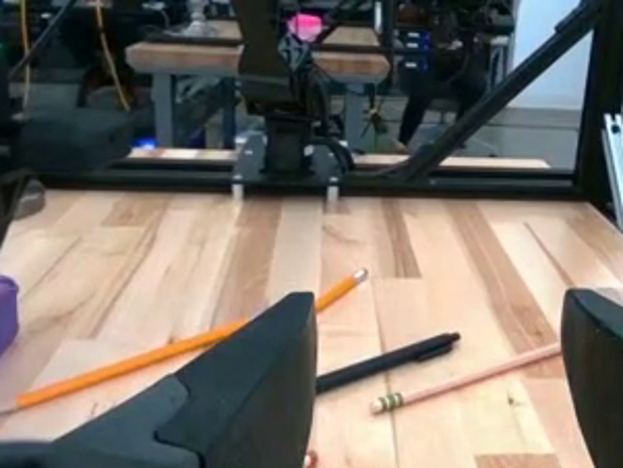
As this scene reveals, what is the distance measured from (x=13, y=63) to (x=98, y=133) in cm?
7.8

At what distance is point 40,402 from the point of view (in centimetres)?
42.0

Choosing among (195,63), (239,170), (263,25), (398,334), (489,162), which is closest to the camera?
(398,334)

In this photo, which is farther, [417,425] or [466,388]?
[466,388]

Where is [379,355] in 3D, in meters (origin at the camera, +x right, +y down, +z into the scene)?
(0.047, 0.082, 0.456)

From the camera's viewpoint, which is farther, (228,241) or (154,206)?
(154,206)

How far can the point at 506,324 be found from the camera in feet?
1.67

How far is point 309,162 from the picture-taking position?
0.78 meters

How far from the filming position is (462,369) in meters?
0.45

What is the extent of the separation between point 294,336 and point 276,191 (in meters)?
0.70

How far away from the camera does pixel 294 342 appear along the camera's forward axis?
0.09 meters

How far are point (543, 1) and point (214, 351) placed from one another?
14.533 feet

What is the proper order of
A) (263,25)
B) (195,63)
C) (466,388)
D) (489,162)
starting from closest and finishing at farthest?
1. (466,388)
2. (263,25)
3. (489,162)
4. (195,63)

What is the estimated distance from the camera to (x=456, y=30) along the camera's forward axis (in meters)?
2.27

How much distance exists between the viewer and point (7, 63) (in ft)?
1.25

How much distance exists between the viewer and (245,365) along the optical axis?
0.08 meters

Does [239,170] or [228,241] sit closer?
[228,241]

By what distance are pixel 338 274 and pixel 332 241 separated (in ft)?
0.25

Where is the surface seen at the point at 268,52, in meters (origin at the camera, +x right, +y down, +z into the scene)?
(-0.042, -0.182, 0.674)

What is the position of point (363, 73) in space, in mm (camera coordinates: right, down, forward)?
(164, -498, 2059)

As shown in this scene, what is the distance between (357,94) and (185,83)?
22.81 inches

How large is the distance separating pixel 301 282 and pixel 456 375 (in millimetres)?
177

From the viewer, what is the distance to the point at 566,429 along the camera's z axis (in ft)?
1.28
